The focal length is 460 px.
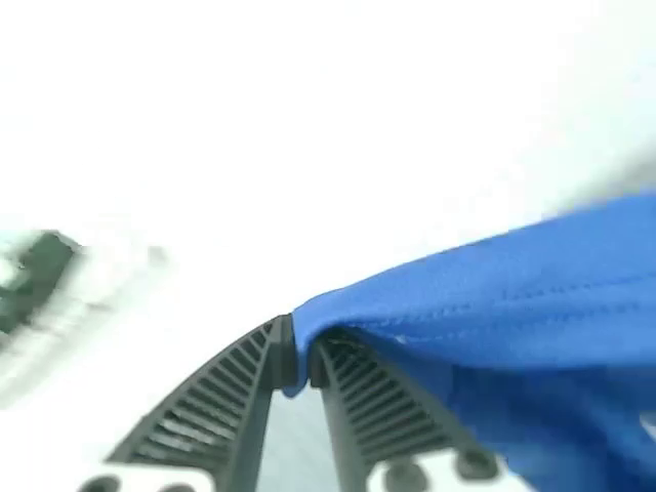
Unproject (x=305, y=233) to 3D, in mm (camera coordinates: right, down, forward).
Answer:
(-24, -16, 536)

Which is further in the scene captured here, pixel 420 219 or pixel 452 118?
pixel 420 219

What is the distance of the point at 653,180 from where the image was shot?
0.422 meters

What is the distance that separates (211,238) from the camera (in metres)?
0.535

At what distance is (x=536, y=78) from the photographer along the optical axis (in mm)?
440

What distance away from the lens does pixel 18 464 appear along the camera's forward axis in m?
0.552

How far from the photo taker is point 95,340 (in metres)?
0.581

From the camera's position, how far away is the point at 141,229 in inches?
20.85

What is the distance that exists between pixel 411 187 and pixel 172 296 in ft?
1.037

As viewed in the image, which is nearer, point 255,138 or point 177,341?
point 255,138

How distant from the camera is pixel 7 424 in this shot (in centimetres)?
56.9

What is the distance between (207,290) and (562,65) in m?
0.449

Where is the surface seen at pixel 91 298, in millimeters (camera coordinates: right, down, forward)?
(-286, 63, 567)

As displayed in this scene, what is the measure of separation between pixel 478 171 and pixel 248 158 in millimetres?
247

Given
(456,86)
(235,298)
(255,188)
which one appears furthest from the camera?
(235,298)

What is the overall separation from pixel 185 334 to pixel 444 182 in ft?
1.195

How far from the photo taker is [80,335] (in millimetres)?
582

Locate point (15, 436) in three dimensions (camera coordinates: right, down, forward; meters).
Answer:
(-0.379, 0.231, 0.563)

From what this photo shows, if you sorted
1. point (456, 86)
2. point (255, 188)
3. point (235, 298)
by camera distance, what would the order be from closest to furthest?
point (456, 86), point (255, 188), point (235, 298)

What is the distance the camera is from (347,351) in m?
0.115

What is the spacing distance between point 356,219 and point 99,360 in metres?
0.364

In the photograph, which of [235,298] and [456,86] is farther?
[235,298]

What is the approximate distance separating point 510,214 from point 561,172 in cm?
6.5
